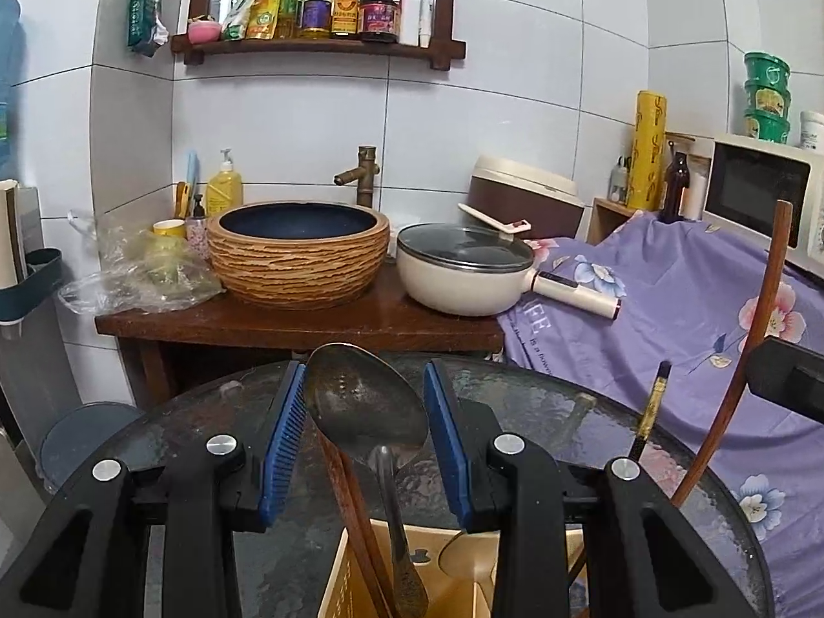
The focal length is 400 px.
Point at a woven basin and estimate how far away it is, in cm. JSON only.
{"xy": [298, 254], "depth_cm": 66.4}
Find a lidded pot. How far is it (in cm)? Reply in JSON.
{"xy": [466, 273], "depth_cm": 68.1}
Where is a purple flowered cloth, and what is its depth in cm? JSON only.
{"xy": [692, 299], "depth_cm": 65.6}
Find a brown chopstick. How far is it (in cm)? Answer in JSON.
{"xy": [353, 505], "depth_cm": 16.5}
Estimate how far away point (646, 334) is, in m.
0.62
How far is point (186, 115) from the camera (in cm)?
96.2
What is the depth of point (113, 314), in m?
0.66
